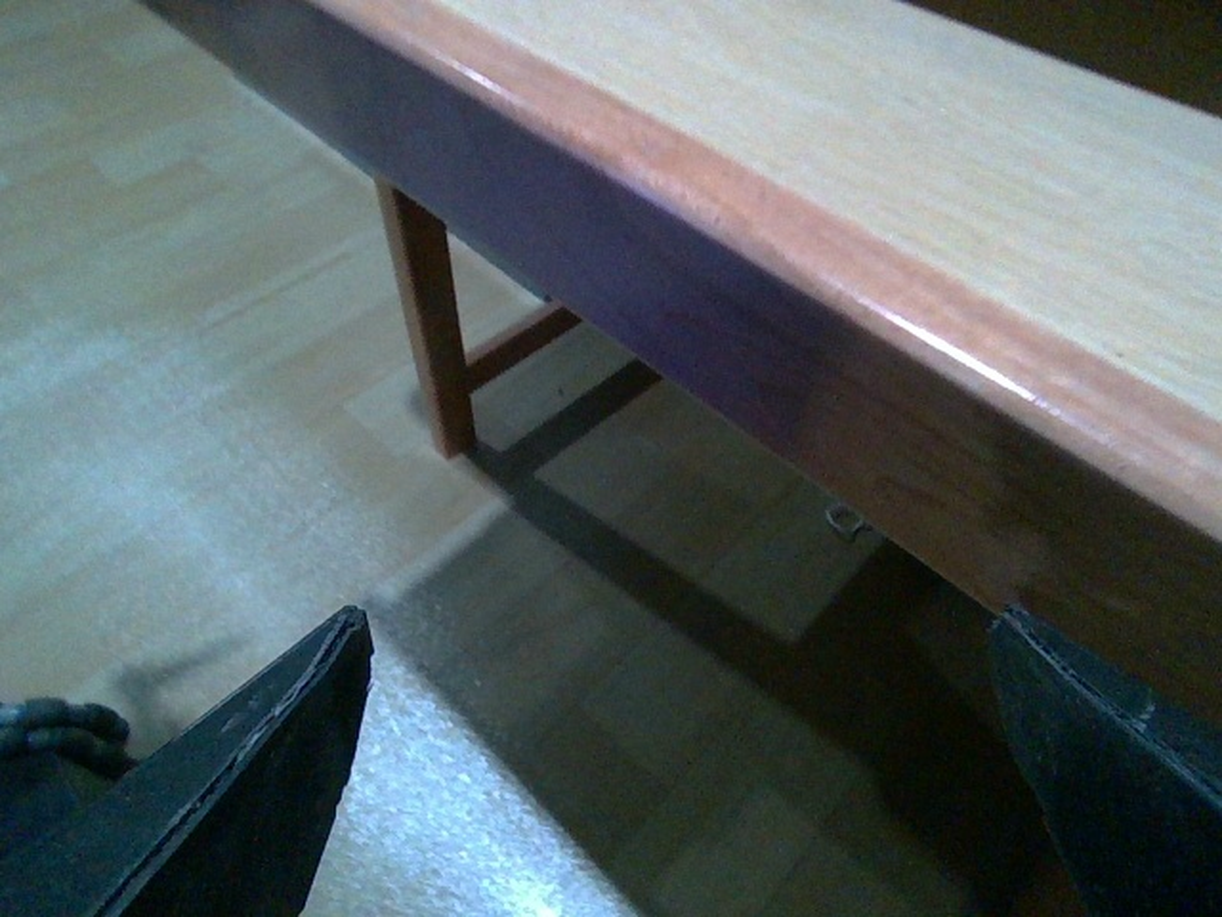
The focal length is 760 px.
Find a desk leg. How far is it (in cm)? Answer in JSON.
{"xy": [417, 239], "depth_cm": 74.0}
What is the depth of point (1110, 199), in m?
0.18
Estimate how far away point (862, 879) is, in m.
0.71
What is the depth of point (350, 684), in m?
0.09
